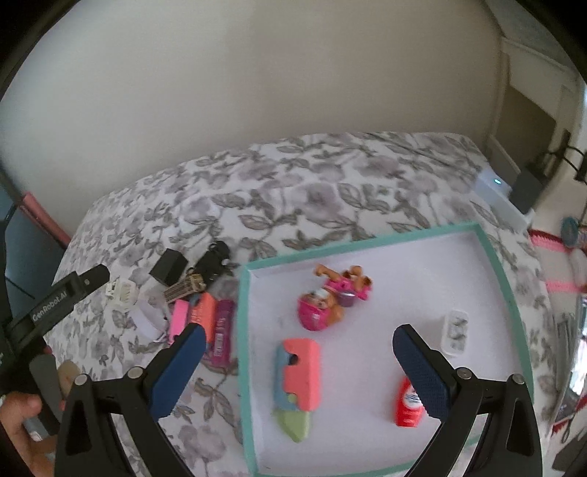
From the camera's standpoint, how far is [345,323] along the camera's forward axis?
0.22 m

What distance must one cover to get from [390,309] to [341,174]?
0.726 feet

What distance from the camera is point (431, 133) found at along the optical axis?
357 mm

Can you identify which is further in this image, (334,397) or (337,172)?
(337,172)

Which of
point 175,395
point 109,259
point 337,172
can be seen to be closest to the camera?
point 175,395

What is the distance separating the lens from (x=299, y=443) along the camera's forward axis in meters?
0.16

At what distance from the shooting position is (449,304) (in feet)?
0.65

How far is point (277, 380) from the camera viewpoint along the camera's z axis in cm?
18.6

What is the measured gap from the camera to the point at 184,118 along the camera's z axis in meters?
0.42

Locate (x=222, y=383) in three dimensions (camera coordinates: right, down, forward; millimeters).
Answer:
(-82, 137, 210)

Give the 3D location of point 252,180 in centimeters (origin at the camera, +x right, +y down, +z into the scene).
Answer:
(-7.9, -13.6, 37.3)

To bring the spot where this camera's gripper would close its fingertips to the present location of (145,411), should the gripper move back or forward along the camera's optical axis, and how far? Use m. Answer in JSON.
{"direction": "back", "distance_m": 0.085}

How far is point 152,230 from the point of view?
1.242ft

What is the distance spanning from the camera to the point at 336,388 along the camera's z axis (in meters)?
0.18

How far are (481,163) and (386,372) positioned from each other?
16.00 inches

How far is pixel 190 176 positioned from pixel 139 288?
0.894 ft

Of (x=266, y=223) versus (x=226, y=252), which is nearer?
(x=226, y=252)

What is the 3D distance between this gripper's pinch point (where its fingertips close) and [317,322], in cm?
6.8

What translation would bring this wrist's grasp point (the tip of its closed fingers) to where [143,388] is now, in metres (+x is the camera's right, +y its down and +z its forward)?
(-0.054, 0.008, -0.075)

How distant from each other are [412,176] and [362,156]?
9.4 centimetres

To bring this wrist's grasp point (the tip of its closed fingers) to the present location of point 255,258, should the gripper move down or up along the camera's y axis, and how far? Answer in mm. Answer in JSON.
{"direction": "up", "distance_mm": 36}

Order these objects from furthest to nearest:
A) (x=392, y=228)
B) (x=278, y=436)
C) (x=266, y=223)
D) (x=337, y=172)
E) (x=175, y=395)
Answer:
(x=337, y=172), (x=266, y=223), (x=392, y=228), (x=278, y=436), (x=175, y=395)

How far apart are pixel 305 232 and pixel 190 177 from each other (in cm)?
32.5

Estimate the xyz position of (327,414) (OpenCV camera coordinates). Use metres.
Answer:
(0.028, 0.145, 0.174)

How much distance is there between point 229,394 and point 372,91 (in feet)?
1.82

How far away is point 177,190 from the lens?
42.7 cm
